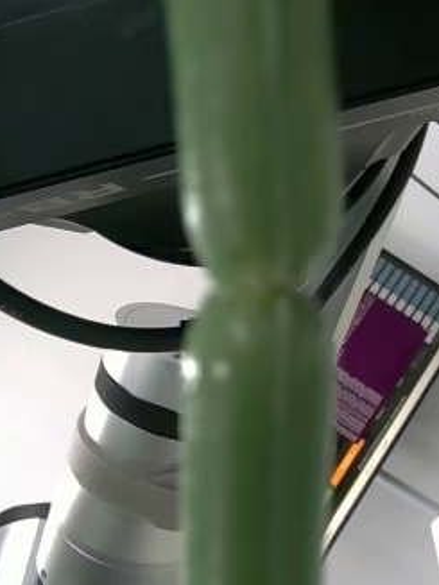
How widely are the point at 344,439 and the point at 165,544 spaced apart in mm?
1693

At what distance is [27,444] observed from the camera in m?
2.336

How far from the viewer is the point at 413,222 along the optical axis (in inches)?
85.16

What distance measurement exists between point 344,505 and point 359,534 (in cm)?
44.5

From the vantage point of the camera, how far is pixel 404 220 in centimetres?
216.7

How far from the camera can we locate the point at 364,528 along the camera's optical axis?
7.214 ft

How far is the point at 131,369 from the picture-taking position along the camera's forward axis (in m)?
0.283

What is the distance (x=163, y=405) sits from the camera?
27.8cm

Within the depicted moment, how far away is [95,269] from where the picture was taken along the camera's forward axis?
7.677ft

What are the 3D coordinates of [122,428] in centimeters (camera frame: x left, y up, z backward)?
(3.8, -5.4, -28.1)

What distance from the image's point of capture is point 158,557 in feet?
0.954

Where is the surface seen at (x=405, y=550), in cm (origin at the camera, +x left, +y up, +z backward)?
(-60.1, -83.4, -218.3)

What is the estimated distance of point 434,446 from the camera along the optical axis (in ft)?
7.077

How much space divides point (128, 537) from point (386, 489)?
2.062 meters

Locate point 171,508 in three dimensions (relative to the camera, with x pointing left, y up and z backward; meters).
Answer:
(0.020, -0.088, -0.283)
